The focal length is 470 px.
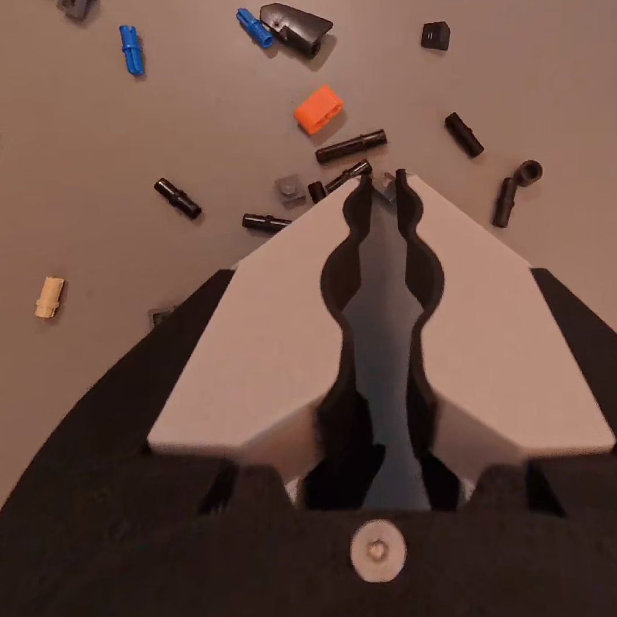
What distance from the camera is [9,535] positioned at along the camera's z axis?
0.066 metres

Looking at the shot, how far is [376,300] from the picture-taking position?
0.153 metres

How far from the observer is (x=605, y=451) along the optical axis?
62 mm

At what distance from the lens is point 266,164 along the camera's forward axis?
0.514 ft

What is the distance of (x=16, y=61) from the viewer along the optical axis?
0.168 metres

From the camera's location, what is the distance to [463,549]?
0.053 m

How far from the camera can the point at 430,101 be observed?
0.479 ft

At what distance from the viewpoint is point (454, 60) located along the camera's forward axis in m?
0.143

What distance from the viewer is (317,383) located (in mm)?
75
